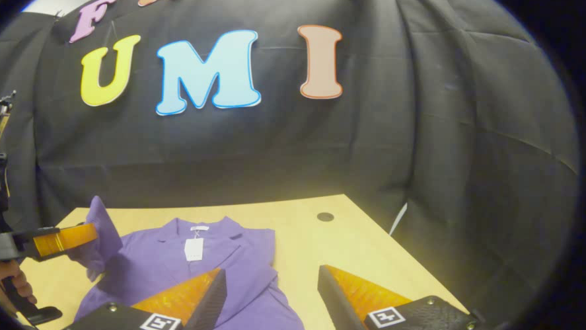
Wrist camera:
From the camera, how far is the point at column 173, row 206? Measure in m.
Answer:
Maybe 0.685 m.
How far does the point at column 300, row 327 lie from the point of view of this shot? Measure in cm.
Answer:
The depth is 26.3 cm.
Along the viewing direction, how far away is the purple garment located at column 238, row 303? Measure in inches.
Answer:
The camera is 11.5 in from the purple garment located at column 238, row 303.
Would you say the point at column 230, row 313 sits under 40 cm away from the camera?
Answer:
yep
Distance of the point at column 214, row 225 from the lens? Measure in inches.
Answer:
21.9 in or so.
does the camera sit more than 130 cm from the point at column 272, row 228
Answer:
nope
